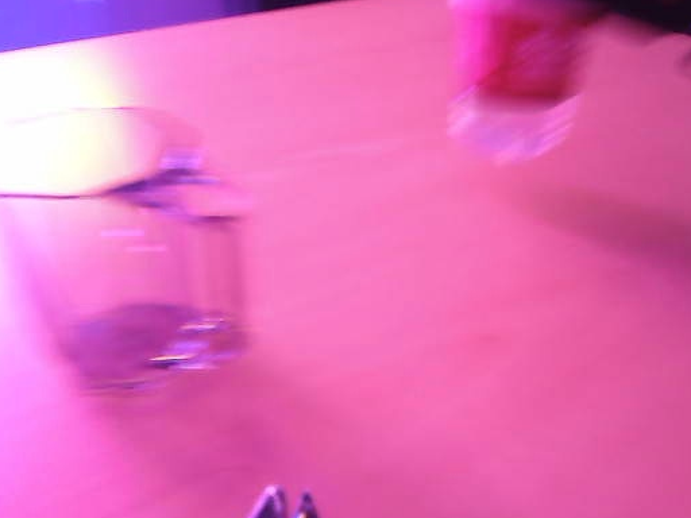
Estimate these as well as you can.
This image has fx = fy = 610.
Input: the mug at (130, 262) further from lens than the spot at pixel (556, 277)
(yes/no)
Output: no
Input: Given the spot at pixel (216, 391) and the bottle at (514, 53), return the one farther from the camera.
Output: bottle at (514, 53)
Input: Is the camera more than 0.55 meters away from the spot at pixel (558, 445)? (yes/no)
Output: no
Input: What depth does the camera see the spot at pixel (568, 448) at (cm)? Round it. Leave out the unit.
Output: 25
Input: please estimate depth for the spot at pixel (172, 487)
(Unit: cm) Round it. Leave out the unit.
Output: 23
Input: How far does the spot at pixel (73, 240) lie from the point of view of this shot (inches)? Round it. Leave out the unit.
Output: 9
